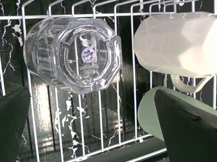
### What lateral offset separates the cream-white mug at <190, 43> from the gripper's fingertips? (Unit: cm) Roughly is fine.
10cm to the right.

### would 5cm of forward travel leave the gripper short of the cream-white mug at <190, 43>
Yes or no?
Yes.

